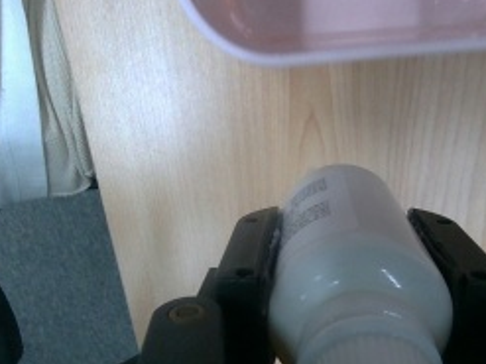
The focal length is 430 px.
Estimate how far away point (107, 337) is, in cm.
101.7
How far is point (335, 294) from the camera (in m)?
0.071
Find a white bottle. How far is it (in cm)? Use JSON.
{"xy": [361, 302], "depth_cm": 6.8}
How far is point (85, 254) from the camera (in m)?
0.919
